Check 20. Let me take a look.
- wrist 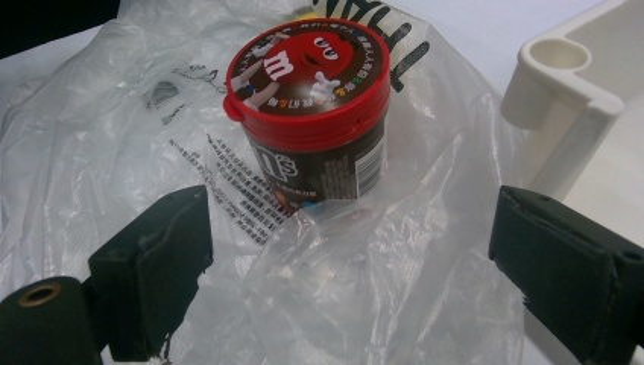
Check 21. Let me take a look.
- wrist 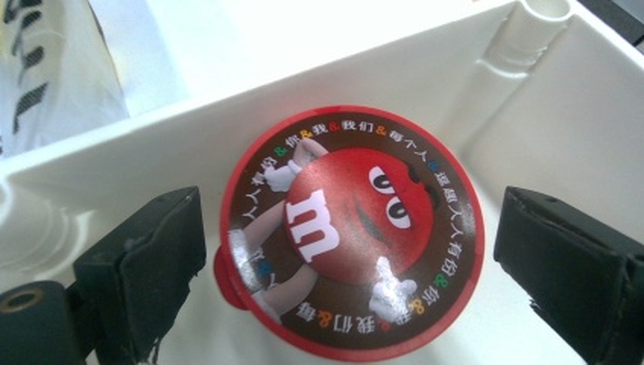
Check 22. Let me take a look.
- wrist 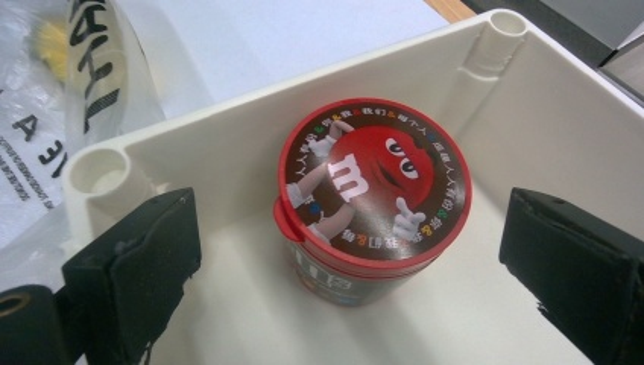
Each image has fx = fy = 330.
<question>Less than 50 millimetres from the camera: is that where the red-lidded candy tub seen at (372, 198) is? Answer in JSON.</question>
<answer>{"estimate": false}</answer>
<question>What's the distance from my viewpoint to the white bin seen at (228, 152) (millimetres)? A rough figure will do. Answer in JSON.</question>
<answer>{"estimate_mm": 126}</answer>
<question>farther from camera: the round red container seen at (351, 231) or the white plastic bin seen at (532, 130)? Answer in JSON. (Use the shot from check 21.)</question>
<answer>{"estimate": "white plastic bin"}</answer>
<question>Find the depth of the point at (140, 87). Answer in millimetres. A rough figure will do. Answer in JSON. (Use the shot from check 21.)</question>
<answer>{"estimate_mm": 185}</answer>
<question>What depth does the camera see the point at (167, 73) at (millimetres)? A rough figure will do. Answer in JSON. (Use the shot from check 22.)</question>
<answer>{"estimate_mm": 225}</answer>
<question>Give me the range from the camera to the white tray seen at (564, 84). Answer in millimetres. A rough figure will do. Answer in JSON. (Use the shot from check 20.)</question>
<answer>{"estimate_mm": 93}</answer>
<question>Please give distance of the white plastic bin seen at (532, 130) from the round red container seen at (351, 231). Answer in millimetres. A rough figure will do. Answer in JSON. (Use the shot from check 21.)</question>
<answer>{"estimate_mm": 107}</answer>
